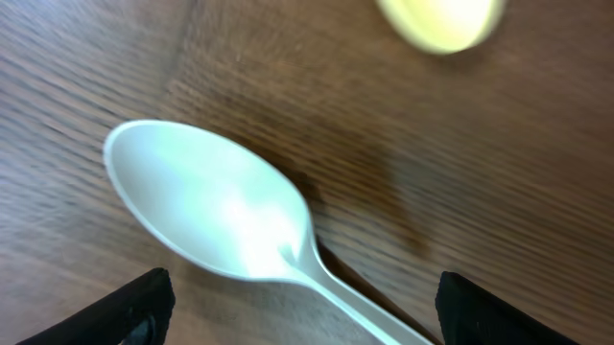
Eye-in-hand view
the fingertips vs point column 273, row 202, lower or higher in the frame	lower
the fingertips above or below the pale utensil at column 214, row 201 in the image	below
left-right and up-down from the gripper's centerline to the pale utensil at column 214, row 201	3 centimeters left, 3 centimeters up
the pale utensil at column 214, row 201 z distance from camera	9 centimeters
